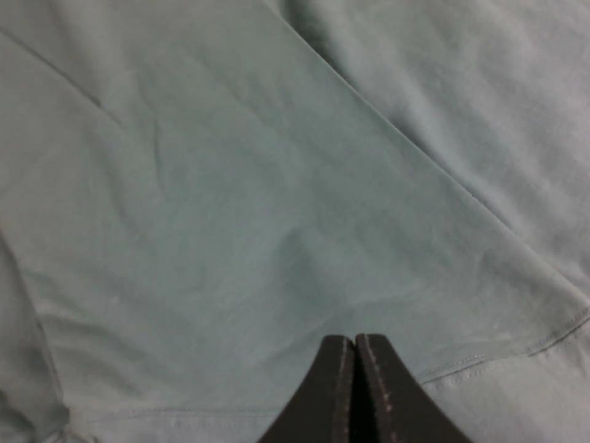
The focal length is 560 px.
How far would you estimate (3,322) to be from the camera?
287 millimetres

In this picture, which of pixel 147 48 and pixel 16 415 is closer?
pixel 16 415

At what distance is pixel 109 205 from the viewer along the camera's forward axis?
0.998 feet

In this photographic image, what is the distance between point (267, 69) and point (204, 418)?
0.628 ft

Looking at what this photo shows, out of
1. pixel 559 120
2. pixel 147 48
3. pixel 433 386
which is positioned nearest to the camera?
pixel 433 386

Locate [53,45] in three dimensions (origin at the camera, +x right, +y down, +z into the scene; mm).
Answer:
(-145, -106, 351)

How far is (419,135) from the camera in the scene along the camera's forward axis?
29.8 centimetres

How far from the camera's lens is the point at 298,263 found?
11.02 inches

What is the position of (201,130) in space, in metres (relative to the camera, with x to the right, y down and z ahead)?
(-0.051, -0.050, 0.314)

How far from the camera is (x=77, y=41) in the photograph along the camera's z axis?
351 millimetres

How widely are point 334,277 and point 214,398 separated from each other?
0.260 ft

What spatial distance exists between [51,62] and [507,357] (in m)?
0.304

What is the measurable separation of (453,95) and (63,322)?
0.234m

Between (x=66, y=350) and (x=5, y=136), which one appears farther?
(x=5, y=136)

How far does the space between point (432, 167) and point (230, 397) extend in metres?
0.153

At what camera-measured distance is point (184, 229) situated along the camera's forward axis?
0.293m

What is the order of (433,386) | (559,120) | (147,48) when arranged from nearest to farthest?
1. (433,386)
2. (559,120)
3. (147,48)

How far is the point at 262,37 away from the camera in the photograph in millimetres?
334

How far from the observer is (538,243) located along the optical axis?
26.9cm

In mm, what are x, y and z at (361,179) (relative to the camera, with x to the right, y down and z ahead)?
(35, -22, 292)

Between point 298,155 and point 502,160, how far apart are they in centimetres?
10.8

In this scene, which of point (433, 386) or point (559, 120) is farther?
point (559, 120)

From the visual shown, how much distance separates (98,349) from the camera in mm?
275
